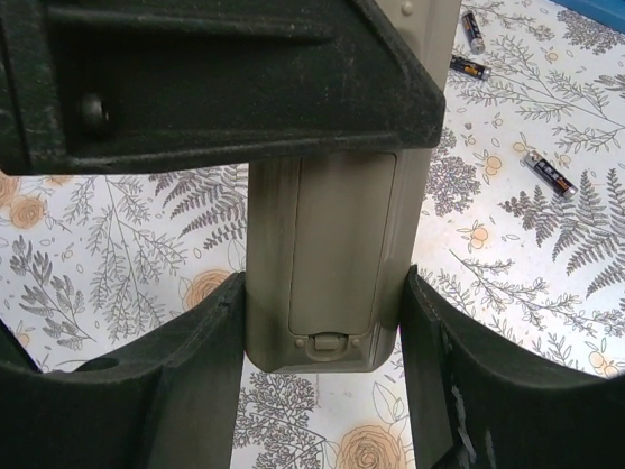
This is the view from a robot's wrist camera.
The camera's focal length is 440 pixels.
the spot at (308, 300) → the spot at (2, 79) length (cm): 8.5
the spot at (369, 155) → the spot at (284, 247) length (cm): 3.3
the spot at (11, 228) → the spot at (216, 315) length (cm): 32.7
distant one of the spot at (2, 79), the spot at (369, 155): spot at (369, 155)
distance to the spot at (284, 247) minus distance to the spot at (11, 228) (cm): -23.5
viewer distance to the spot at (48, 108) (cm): 6.7
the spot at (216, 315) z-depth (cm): 10.6
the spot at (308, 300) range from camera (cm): 12.5
